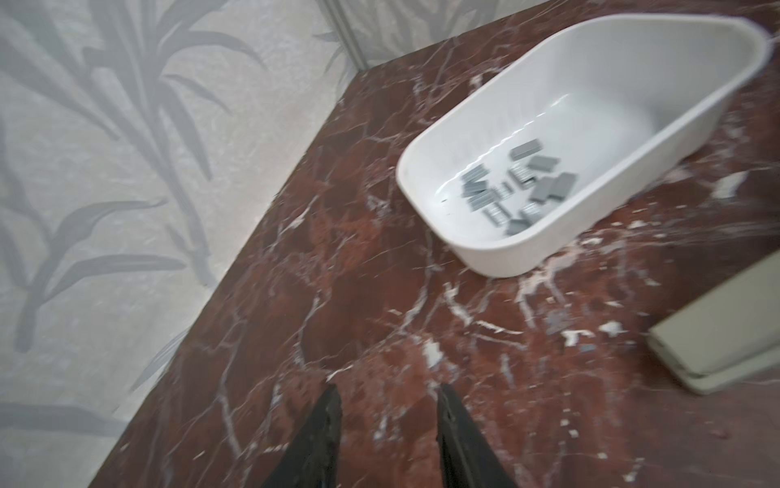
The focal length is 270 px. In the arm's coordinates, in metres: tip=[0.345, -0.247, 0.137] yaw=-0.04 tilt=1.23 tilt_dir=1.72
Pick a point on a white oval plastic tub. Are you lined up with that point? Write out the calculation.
White oval plastic tub: at (621, 90)
Where the gripper would land, going straight down: (476, 445)
Error right in the image ≈ 0.203 m
Error up in the image ≈ 0.251 m
Image right, in the arm's axes = (cos(yaw), sin(yaw)) = (cos(-0.04), sin(-0.04)) = (0.999, -0.040)
Image up, in the arm's axes = (-sin(yaw), cos(yaw)) = (0.040, 0.999)
Move = error right × image right + error up × image up = 0.203 × (0.999, -0.040) + 0.251 × (0.040, 0.999) = (0.213, 0.243) m
Target = tip + move = (0.345, -0.247) + (0.213, 0.243) = (0.558, -0.004) m
Distance to move = √(0.213² + 0.243²) = 0.323 m
Lined up (within 0.02 m)? 0.323 ≥ 0.02, so no
